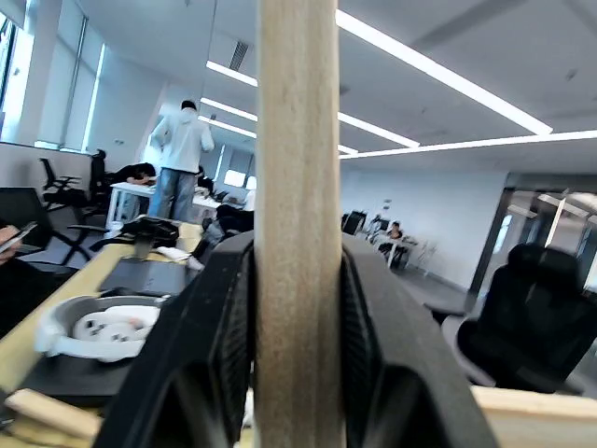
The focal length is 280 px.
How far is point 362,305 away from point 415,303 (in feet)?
0.038

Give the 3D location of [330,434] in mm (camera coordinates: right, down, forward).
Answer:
(9, 51, 71)

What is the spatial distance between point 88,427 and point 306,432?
0.511 meters

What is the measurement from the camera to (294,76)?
0.077m

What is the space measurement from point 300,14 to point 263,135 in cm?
3.5

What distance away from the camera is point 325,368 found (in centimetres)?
7.0

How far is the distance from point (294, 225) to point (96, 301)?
2.314ft

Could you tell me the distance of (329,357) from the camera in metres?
0.071

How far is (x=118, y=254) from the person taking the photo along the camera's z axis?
47.28 inches

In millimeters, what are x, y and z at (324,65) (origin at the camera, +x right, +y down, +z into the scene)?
(8, -45, 78)

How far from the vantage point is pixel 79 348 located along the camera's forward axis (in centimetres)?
47.6

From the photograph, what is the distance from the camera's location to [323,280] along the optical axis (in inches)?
2.82

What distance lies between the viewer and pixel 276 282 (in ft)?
0.234

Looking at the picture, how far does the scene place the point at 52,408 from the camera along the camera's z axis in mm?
406

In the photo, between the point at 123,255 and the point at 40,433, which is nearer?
the point at 40,433

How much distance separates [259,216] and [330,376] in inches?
1.74

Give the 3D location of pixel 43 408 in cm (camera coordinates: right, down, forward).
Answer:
(-36.1, 25.4, 39.8)

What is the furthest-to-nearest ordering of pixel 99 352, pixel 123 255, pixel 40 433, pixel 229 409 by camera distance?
pixel 123 255 → pixel 99 352 → pixel 40 433 → pixel 229 409

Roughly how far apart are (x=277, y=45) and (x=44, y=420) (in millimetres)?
565

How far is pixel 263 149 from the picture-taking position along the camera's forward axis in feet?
0.248

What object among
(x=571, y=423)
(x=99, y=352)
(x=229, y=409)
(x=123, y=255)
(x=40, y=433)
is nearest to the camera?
(x=229, y=409)

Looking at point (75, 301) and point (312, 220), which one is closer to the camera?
point (312, 220)

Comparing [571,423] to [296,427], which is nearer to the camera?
[296,427]
